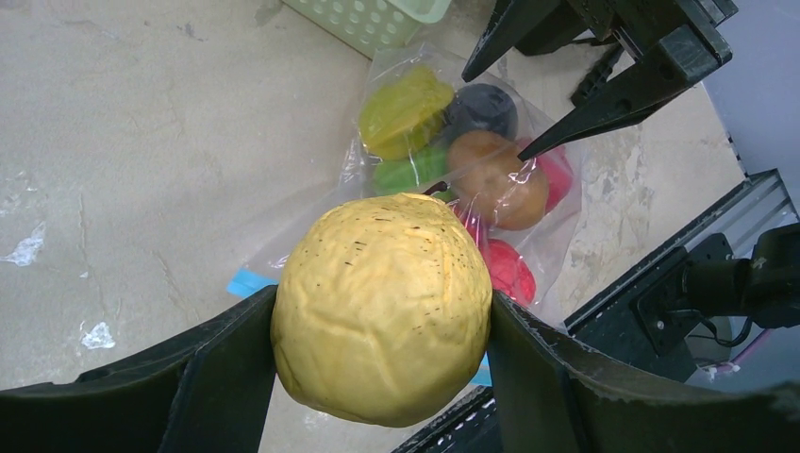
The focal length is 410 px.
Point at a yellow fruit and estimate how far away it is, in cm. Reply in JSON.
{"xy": [378, 334], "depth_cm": 10.6}
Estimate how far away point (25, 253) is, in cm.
25.3
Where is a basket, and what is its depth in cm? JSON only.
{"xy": [375, 24], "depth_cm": 32.6}
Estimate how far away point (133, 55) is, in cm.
29.7
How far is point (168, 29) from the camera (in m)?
0.310
